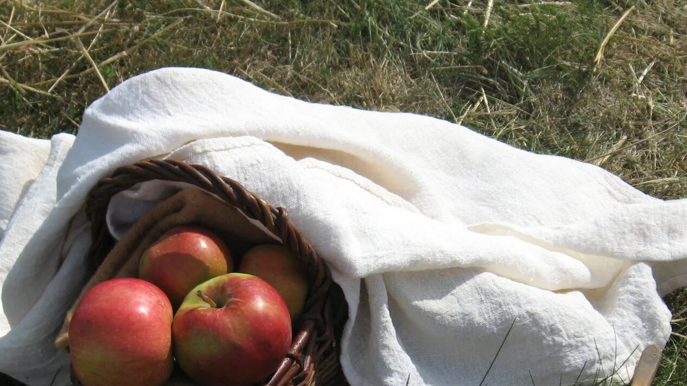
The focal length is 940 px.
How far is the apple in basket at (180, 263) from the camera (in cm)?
202.9
